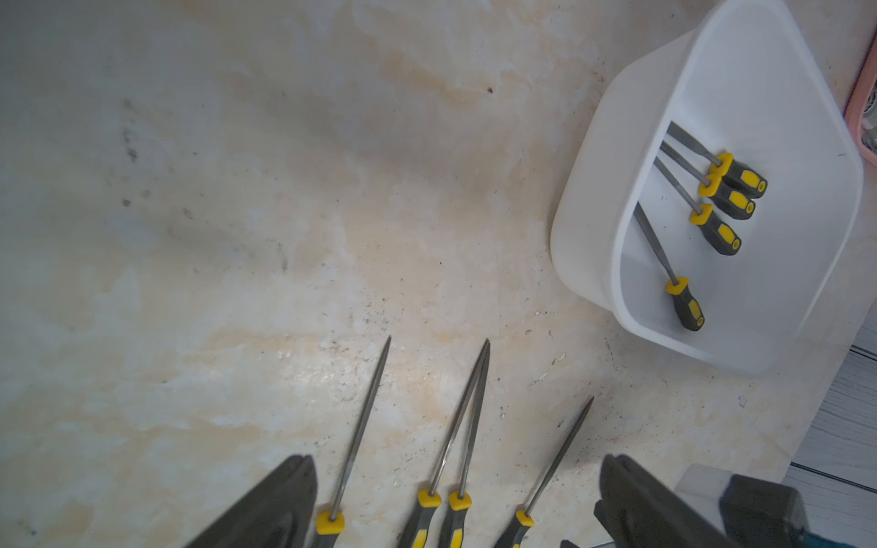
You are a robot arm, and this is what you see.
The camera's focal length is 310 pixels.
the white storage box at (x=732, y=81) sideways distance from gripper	right 17.6 centimetres
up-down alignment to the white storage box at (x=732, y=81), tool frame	up 10.8 centimetres
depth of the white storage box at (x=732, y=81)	18.8 centimetres
